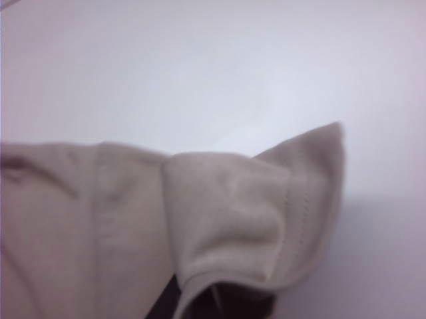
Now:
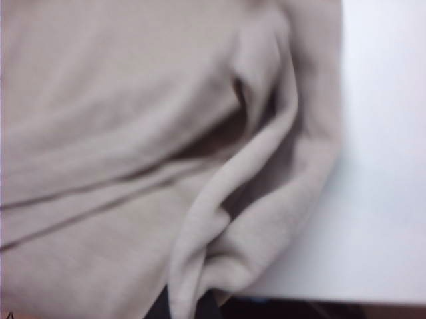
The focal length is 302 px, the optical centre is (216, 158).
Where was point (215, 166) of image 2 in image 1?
out of view
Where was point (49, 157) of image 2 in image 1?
out of view
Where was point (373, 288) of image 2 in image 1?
out of view
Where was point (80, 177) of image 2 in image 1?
out of view
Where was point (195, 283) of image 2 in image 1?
moved
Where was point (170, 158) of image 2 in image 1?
out of view
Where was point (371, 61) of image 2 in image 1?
out of view
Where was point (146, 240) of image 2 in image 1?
out of view
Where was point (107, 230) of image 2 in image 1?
out of view
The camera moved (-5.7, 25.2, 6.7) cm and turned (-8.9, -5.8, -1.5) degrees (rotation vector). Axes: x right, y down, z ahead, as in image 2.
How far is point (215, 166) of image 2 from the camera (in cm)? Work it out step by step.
Same point in image 1: out of view, so can't triangulate
Depth by eye: about 14.1 cm
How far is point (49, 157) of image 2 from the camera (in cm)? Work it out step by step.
Same point in image 1: out of view, so can't triangulate
Depth by eye: about 18.2 cm
